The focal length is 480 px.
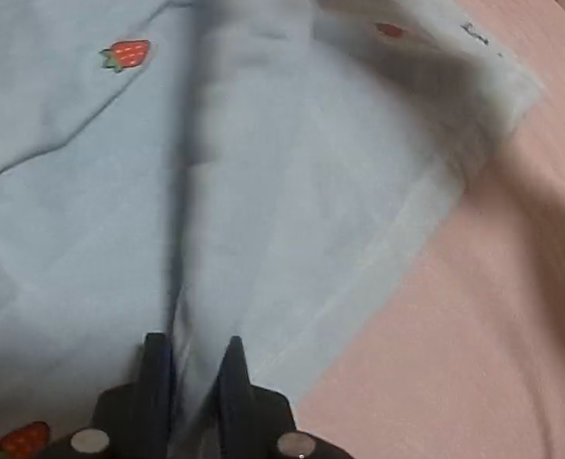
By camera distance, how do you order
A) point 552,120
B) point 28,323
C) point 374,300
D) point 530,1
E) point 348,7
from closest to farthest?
point 28,323, point 374,300, point 348,7, point 552,120, point 530,1

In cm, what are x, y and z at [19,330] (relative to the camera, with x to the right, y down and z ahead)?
(-6.4, 2.5, 10.5)

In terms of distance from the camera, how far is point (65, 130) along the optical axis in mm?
138

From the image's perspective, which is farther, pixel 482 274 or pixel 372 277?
pixel 482 274

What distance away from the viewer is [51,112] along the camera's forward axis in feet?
0.46

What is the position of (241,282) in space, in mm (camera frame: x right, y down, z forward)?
(-12, 15, 138)

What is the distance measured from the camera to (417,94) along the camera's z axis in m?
0.23

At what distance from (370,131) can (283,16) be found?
60 mm

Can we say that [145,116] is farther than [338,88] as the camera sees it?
No

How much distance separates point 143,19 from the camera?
179mm

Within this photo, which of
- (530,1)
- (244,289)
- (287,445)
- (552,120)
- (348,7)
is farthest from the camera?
(530,1)

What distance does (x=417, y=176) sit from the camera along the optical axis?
0.653 ft

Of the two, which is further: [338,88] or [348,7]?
[348,7]

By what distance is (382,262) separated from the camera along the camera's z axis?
6.59 inches

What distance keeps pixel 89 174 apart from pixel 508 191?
0.20m

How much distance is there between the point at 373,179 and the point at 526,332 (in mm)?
93

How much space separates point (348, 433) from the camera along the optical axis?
0.425 ft

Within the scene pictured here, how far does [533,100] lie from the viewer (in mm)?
308

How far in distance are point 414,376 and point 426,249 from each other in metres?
0.05

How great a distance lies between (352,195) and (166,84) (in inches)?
3.09

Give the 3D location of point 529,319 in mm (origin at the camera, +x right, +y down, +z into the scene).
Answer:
(109, 38, 189)

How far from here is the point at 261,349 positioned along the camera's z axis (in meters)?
0.13

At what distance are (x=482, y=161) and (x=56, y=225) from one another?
0.653ft
